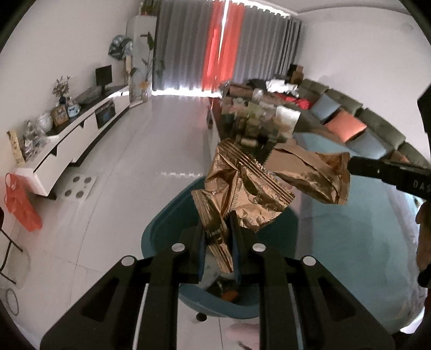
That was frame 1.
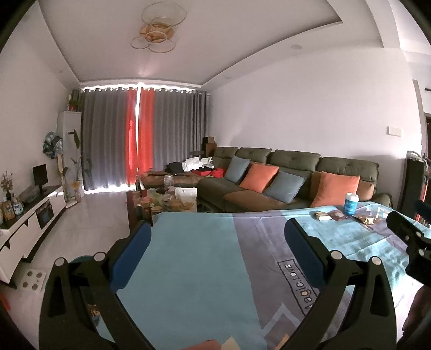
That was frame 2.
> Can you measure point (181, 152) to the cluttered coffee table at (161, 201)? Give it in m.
2.9 m
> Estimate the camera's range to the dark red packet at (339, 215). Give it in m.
0.5 m
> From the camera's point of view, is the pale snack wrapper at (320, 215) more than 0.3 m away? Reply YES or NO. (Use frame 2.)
YES
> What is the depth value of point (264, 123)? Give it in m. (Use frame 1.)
1.0 m
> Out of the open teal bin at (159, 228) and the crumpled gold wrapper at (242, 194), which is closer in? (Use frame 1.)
The crumpled gold wrapper
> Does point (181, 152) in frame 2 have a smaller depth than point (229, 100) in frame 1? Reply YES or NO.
NO
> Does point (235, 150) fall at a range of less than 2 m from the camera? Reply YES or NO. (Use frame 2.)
NO
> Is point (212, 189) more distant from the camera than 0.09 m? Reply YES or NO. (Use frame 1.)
YES
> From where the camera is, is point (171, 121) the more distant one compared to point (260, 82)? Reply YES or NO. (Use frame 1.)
NO
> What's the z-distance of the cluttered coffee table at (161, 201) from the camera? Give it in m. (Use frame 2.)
1.2 m
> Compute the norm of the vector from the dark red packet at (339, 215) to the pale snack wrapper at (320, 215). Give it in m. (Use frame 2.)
0.1 m
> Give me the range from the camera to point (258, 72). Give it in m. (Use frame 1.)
3.1 m
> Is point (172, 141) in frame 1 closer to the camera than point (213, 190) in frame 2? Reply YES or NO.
YES
